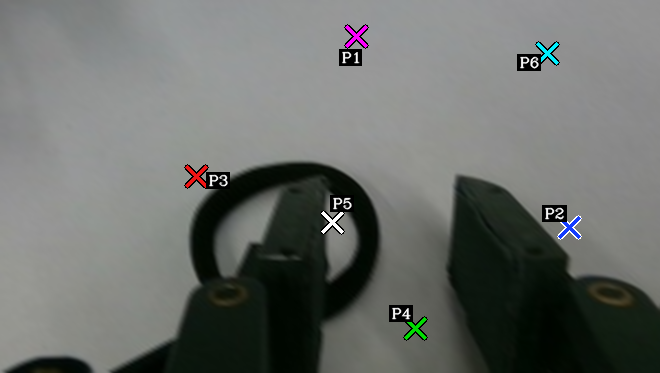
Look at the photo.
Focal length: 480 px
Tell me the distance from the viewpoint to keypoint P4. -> 4.3 inches
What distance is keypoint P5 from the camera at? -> 4.9 inches
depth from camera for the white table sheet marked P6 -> 5.5 inches
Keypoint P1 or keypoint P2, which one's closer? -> keypoint P2
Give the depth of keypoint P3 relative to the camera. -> 5.5 inches
